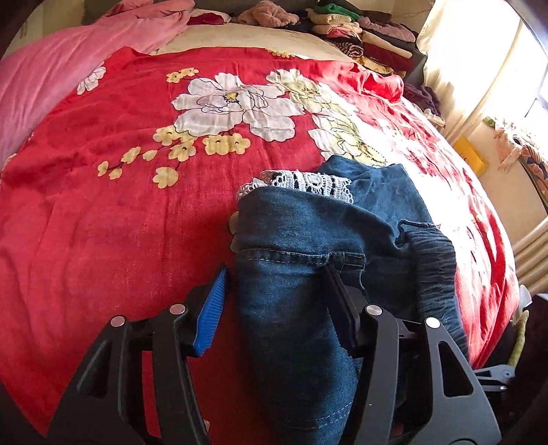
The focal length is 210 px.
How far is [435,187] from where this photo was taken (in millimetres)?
237

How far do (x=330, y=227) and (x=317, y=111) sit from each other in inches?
8.53

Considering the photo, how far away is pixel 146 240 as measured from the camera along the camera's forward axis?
0.418ft

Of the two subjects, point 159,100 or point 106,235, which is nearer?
point 106,235

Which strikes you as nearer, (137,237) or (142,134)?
(137,237)

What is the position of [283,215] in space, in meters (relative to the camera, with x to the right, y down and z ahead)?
(0.005, -0.002, 0.111)

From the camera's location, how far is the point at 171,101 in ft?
0.688

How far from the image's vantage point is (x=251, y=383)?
9.5 centimetres

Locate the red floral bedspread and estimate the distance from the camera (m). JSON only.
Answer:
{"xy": [120, 223], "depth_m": 0.129}

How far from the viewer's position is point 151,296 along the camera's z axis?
0.109 metres

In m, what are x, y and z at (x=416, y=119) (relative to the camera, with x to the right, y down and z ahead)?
(0.338, -0.233, 0.372)

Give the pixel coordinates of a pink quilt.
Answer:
(69, 62)

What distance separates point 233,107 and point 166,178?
12.2cm

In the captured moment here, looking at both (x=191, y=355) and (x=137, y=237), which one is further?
(x=137, y=237)

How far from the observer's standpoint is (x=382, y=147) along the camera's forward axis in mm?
263

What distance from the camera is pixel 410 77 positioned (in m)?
1.222

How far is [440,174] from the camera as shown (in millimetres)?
263

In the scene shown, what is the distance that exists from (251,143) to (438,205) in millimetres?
245

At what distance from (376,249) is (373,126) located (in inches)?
10.58
